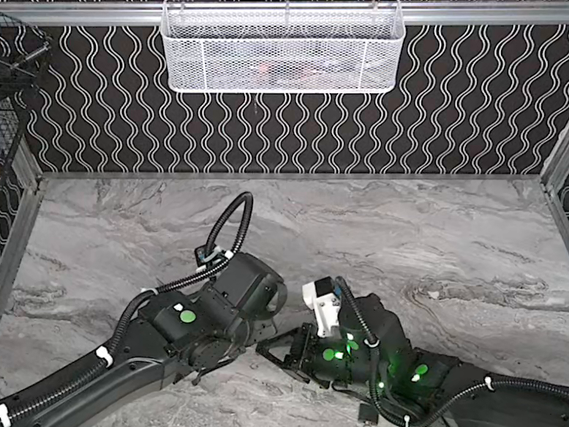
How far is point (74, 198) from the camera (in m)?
1.190
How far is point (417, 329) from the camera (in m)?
0.991
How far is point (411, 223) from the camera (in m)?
1.144
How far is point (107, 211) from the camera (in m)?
1.164
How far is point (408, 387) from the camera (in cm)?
62.4
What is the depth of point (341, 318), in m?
0.649
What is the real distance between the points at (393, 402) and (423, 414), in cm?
3.6
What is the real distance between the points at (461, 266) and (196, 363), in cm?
70.0
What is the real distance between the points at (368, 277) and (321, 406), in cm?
27.9
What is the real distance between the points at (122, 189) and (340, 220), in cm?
48.2
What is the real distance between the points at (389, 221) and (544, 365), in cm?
39.3
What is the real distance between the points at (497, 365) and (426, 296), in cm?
17.2
